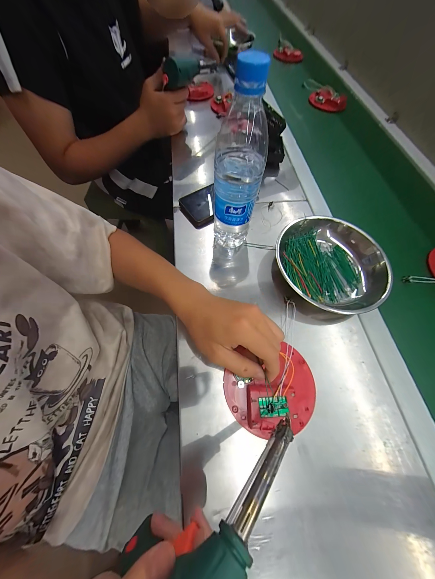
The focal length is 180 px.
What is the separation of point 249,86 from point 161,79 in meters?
0.425

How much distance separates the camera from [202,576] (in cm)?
11.1

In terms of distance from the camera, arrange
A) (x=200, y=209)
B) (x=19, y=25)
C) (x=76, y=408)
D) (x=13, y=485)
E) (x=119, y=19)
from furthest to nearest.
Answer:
1. (x=119, y=19)
2. (x=19, y=25)
3. (x=200, y=209)
4. (x=76, y=408)
5. (x=13, y=485)

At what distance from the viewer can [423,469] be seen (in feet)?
0.748

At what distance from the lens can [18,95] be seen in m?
0.400

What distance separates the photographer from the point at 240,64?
0.158m

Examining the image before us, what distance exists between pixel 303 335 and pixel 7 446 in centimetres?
38.4

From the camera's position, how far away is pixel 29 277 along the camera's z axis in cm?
20.6

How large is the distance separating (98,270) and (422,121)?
0.999 m

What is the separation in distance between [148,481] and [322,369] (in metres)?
0.360

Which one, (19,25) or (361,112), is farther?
(361,112)

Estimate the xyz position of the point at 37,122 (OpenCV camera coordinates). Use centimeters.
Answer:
(-43.8, -40.7, 44.8)

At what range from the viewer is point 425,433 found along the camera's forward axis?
0.243m

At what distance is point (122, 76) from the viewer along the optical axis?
0.502 m

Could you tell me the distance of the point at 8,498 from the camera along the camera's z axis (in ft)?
0.639

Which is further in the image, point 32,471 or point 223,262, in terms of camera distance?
point 223,262

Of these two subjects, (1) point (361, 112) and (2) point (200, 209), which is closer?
(2) point (200, 209)

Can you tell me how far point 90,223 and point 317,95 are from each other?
0.830 meters

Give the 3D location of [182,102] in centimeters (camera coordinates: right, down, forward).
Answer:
(-8.7, -46.8, 45.9)

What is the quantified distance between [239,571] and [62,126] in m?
0.799

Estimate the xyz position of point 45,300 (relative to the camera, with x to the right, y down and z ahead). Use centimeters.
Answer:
(-22.8, 1.4, 24.3)

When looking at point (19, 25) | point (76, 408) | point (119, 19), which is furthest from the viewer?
point (119, 19)

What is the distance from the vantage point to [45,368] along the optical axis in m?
0.251
